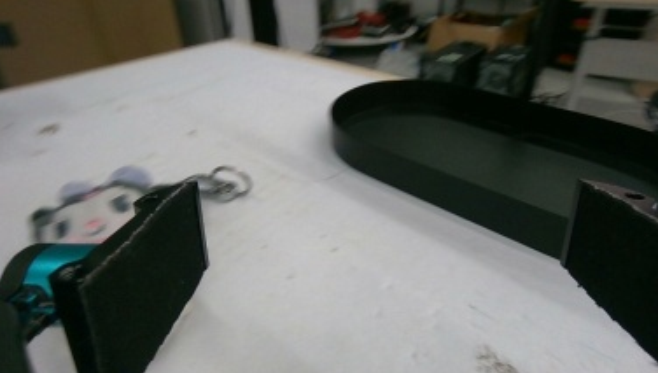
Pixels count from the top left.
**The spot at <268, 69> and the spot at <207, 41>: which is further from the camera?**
spot at <207, 41>

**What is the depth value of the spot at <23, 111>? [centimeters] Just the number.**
45.2

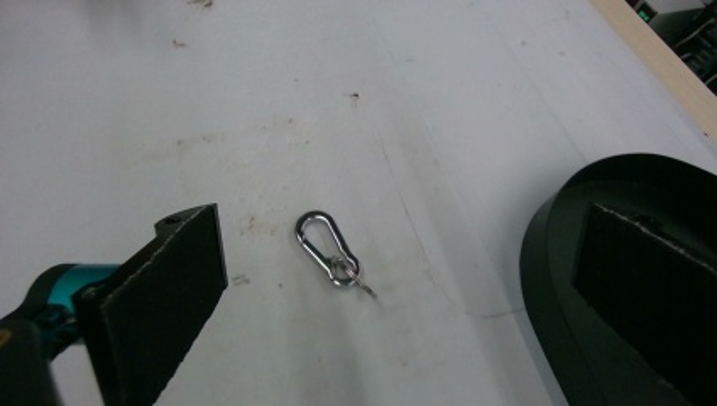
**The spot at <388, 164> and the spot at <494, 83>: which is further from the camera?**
spot at <494, 83>

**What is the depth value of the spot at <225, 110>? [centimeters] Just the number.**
24.2

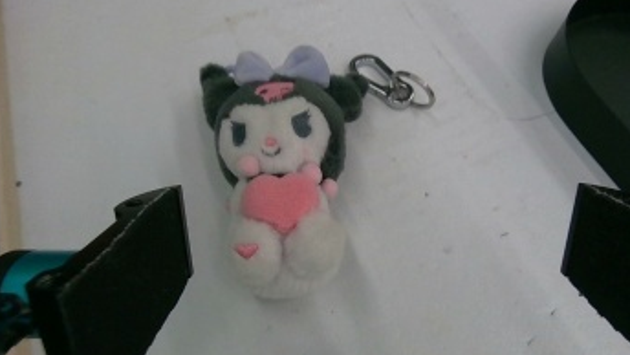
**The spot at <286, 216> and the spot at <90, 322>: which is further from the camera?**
spot at <286, 216>

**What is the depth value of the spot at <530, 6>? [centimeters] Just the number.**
29.2

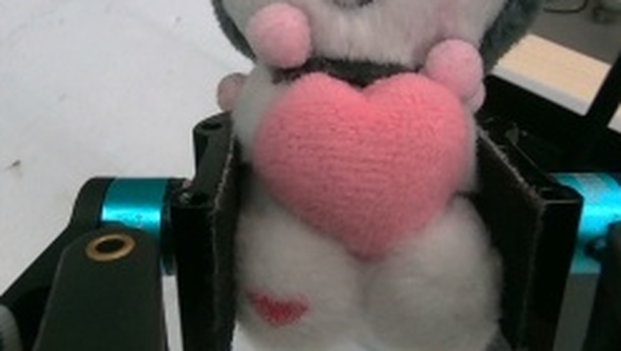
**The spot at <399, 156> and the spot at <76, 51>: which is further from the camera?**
spot at <76, 51>

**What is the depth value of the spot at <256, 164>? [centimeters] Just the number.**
8.3

